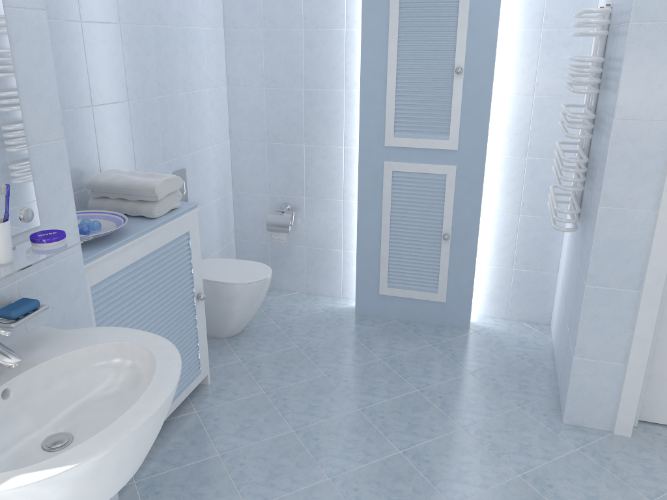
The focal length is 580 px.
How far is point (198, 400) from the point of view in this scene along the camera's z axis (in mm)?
2721

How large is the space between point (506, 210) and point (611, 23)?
3.88 ft

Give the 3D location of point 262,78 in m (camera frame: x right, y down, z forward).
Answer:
(-0.43, -1.04, 3.50)

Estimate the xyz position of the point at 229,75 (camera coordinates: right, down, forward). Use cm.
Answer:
(-64, -108, 355)

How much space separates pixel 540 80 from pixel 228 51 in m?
1.82

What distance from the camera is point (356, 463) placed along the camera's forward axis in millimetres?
2324

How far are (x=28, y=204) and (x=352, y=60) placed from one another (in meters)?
2.24

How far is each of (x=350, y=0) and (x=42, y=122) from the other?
7.09 ft

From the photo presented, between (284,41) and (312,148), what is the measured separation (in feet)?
2.09

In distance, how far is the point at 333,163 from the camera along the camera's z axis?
355cm

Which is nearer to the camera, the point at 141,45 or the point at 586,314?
the point at 586,314

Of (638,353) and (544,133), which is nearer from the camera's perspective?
(638,353)

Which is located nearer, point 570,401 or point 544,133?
point 570,401

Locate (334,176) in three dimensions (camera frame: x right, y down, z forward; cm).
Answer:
(1, -45, 357)

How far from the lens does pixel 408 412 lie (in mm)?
2647

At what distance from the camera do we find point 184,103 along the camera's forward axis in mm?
3135

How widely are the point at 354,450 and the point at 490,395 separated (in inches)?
30.7

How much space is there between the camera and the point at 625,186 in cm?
219

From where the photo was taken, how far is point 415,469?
229cm

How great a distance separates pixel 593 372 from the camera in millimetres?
2463

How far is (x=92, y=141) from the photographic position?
246 centimetres

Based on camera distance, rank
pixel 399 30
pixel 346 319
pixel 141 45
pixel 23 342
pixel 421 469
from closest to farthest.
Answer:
pixel 23 342
pixel 421 469
pixel 141 45
pixel 399 30
pixel 346 319

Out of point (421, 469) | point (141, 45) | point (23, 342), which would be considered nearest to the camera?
point (23, 342)
